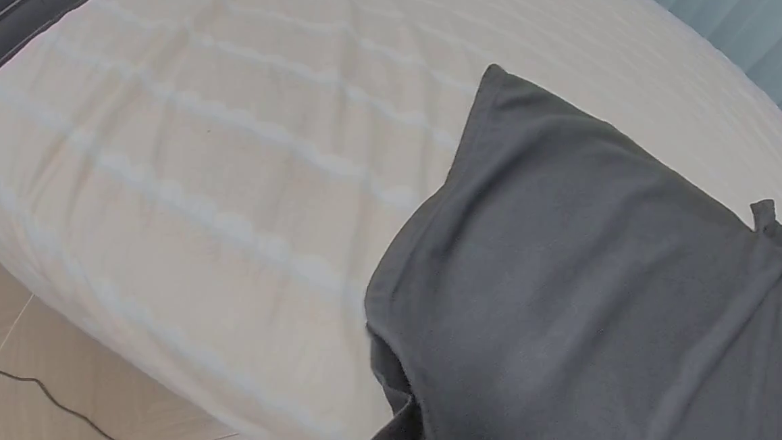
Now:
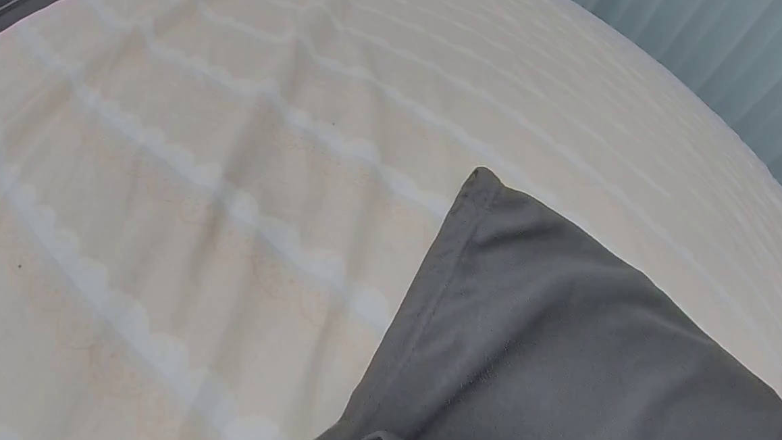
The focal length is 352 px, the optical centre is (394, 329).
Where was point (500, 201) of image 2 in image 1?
[508, 82]
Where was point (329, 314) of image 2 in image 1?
[424, 141]
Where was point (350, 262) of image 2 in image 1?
[427, 117]
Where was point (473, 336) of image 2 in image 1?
[506, 150]
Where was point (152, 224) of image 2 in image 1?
[301, 103]
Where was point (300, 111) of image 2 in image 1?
[368, 40]
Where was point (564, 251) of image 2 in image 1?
[553, 111]
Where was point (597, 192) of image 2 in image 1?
[573, 81]
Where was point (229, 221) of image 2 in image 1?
[350, 99]
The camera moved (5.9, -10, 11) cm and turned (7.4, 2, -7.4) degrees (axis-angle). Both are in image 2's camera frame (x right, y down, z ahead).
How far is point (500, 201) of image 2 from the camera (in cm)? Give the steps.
Match in image 1: (508, 82)
Lens distortion: too large to triangulate
Depth by eye: about 19.6 cm
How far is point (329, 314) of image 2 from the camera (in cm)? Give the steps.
Match in image 1: (424, 141)
Lens distortion: too large to triangulate
Depth by eye: about 15.4 cm
